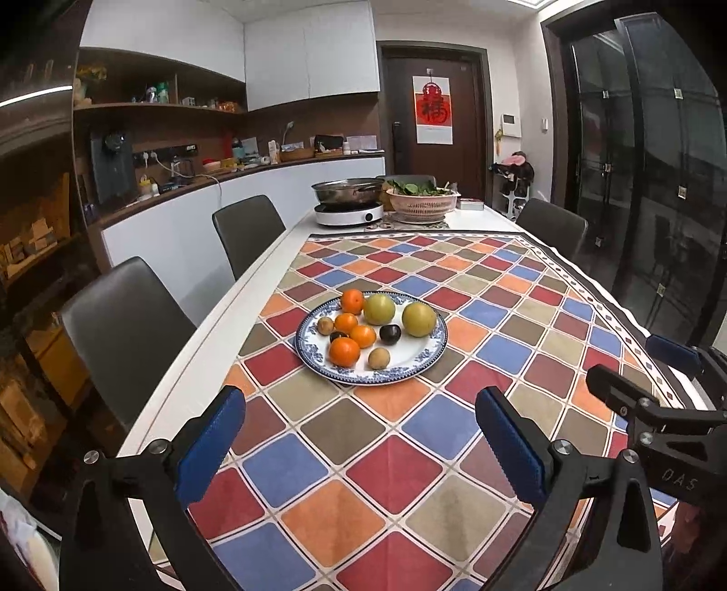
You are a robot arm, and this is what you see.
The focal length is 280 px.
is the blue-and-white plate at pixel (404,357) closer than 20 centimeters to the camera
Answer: No.
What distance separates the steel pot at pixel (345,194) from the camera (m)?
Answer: About 0.863 meters.
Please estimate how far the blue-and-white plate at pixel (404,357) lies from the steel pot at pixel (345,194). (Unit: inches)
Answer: About 26.6 inches.
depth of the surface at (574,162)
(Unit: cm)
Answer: About 132.4 centimeters.
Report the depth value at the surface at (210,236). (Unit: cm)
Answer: About 118.1 centimeters.
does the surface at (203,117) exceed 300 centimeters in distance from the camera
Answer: No.
